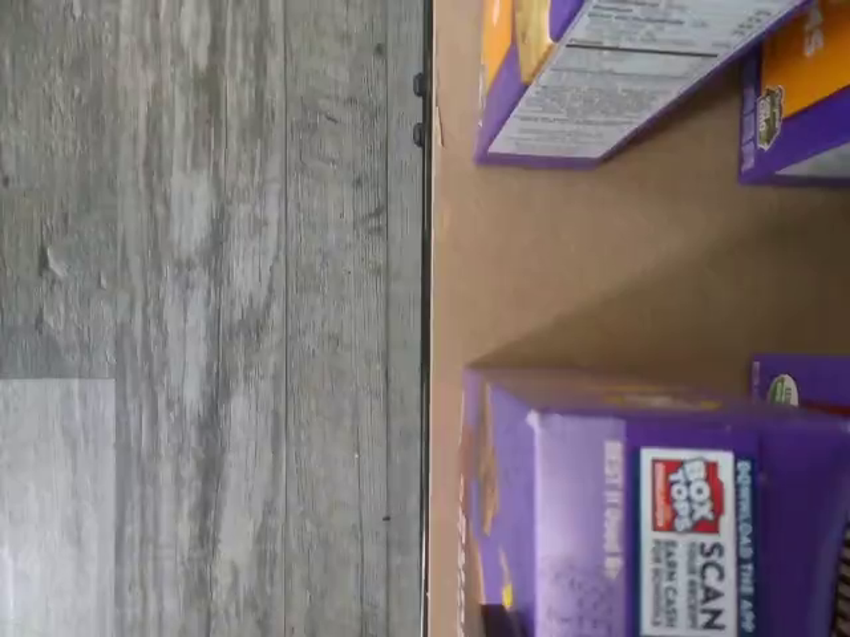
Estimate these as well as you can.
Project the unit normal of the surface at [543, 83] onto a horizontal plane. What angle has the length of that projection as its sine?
89 degrees.

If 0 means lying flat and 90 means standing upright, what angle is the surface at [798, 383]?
89 degrees.

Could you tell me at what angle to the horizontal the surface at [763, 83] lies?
89 degrees.

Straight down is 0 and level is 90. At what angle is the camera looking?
3 degrees.

